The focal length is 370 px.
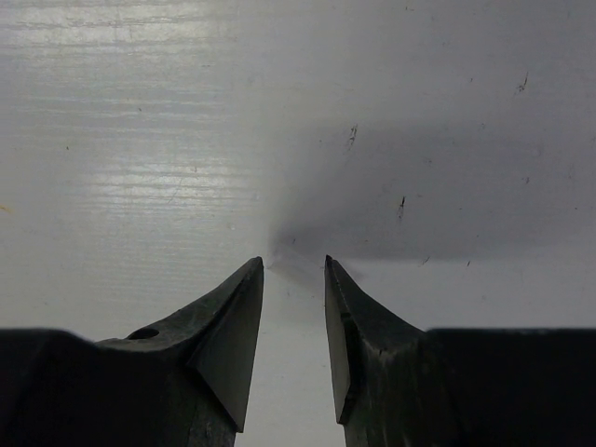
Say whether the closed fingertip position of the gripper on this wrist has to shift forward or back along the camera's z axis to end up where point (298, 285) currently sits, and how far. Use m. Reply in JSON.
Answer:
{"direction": "forward", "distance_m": 0.021}

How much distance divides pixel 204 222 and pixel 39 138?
0.229 ft

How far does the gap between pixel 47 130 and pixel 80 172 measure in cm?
1.9

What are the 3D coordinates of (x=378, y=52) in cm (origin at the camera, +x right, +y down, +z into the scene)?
(2.5, -5.8, 12.4)

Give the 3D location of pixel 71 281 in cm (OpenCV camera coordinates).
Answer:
(-11.1, 2.8, 17.2)

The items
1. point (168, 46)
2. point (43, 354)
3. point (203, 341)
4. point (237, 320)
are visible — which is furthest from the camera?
point (168, 46)

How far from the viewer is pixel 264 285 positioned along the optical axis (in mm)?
170

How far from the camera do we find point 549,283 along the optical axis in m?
0.166

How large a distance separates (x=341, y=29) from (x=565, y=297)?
156mm

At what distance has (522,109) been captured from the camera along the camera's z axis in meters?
0.132

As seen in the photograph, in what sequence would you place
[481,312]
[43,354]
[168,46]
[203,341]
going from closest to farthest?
1. [43,354]
2. [203,341]
3. [168,46]
4. [481,312]

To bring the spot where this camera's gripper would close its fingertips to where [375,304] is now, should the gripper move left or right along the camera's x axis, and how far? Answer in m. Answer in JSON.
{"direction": "right", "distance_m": 0.024}

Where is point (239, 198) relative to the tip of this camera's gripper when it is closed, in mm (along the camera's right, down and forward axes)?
(-22, -28, 1)

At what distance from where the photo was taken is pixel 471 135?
13.6 centimetres

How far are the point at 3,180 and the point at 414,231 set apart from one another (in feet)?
0.563

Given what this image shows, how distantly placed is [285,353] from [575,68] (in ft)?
0.566

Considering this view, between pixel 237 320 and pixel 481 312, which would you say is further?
pixel 481 312

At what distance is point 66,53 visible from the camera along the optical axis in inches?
4.96

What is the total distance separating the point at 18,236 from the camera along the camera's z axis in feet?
0.527

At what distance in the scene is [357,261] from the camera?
163mm

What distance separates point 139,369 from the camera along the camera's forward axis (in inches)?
1.84

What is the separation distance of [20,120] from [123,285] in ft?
0.262

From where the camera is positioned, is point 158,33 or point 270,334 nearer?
point 158,33

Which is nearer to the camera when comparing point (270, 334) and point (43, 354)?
point (43, 354)

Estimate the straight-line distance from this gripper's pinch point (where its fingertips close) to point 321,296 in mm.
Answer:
31

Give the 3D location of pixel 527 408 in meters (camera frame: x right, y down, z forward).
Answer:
(0.018, 0.015, 0.030)

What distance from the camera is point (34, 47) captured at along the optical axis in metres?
0.125
